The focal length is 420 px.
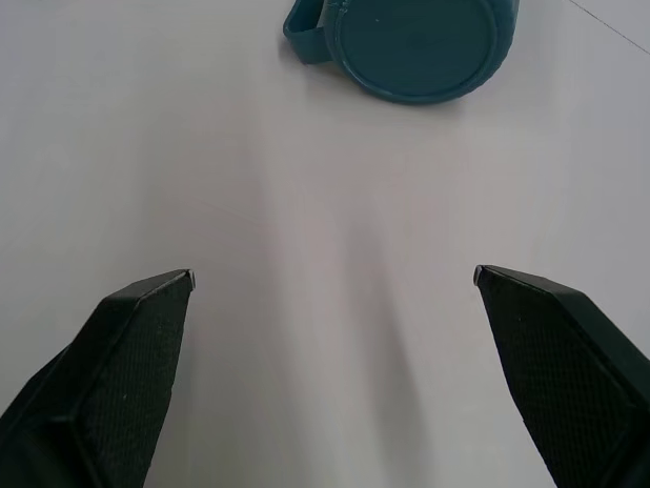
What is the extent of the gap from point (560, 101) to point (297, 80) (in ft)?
0.41

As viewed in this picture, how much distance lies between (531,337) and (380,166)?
118mm

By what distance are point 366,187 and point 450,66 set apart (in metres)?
0.06

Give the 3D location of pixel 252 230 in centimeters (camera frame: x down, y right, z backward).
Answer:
(-0.5, -3.0, -17.1)

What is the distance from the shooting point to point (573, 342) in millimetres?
66

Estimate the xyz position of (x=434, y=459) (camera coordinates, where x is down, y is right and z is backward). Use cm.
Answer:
(7.1, 3.6, -13.7)

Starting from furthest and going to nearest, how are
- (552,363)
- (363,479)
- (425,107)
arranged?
(425,107) → (363,479) → (552,363)

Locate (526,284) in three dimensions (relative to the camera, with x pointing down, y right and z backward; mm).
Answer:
(8, 39, -81)

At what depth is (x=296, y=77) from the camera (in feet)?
0.66

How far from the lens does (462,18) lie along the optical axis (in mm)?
151

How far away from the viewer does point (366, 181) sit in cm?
18.0

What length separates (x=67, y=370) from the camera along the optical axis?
0.06 metres

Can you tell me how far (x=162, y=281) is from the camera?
8.7cm

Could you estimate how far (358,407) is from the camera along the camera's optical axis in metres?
0.14

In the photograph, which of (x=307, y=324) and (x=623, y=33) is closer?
(x=307, y=324)

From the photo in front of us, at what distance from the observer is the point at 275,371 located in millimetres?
149

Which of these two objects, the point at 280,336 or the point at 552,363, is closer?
the point at 552,363

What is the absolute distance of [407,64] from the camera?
174 mm

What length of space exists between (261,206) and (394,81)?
8.1 centimetres

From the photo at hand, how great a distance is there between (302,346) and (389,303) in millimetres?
37

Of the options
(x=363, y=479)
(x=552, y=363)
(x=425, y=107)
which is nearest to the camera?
(x=552, y=363)

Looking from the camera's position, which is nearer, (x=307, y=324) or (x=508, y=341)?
(x=508, y=341)
